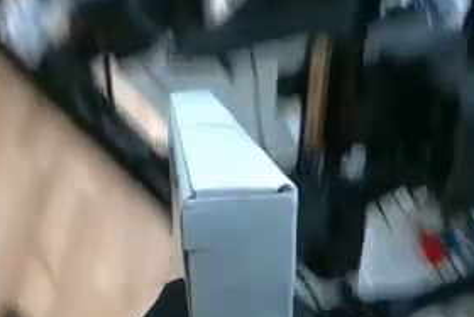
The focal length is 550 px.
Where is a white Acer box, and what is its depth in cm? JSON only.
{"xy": [234, 194], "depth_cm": 7.2}
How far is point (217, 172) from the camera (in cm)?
7.9
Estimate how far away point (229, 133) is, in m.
0.103
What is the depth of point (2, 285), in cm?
46.1
